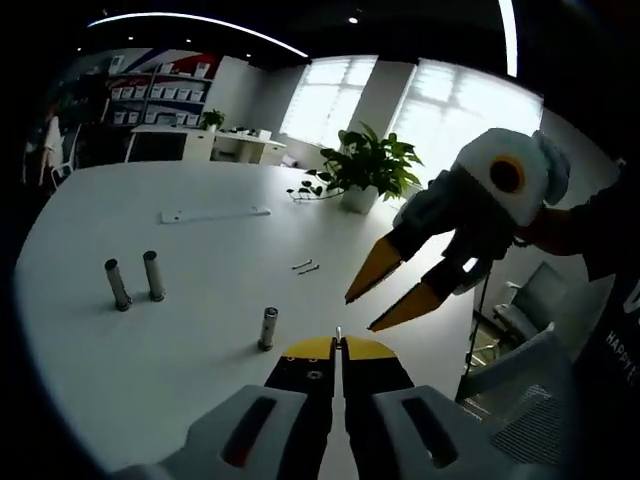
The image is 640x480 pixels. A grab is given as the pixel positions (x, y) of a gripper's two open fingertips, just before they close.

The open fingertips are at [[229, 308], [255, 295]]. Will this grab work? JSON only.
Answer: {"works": false, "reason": "misses"}

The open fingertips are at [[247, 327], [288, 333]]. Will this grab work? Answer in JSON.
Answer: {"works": true}

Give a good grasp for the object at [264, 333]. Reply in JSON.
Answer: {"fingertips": [[251, 328], [284, 331]]}

